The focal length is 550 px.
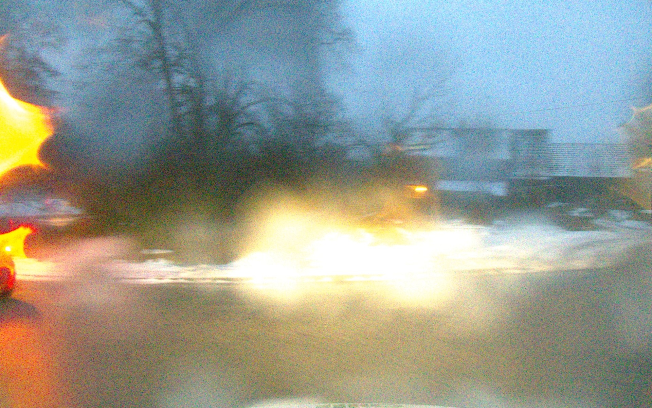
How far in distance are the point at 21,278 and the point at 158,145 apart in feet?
45.7

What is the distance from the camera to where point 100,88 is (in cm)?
2344

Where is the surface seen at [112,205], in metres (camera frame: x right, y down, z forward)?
(-7.15, 0.13, 17.92)

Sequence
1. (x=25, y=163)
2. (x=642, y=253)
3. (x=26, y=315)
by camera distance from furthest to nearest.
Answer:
(x=25, y=163) > (x=642, y=253) > (x=26, y=315)

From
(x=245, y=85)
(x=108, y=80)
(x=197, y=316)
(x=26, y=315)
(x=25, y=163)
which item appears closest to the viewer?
(x=197, y=316)

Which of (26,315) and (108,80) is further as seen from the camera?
(108,80)

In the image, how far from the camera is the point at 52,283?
586 inches

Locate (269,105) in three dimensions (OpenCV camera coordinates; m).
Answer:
(-3.07, -4.51, 27.38)

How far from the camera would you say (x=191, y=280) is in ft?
43.3

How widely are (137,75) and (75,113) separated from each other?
3.95m

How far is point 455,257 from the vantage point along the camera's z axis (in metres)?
12.9

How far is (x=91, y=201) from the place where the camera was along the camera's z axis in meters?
18.8

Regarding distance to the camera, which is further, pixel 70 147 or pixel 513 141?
pixel 513 141

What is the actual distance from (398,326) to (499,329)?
1200mm

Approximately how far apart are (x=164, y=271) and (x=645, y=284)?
10.9 m

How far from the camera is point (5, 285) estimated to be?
33.7 feet

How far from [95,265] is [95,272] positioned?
2398mm

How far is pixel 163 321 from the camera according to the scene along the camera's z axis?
796cm

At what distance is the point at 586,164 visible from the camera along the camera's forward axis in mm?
64533

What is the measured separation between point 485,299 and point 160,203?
13521 millimetres

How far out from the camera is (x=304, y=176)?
2713 centimetres

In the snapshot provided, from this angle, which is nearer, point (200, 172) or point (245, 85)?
point (200, 172)

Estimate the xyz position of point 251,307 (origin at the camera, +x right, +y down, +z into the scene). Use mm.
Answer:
(-1286, 1636, 8809)
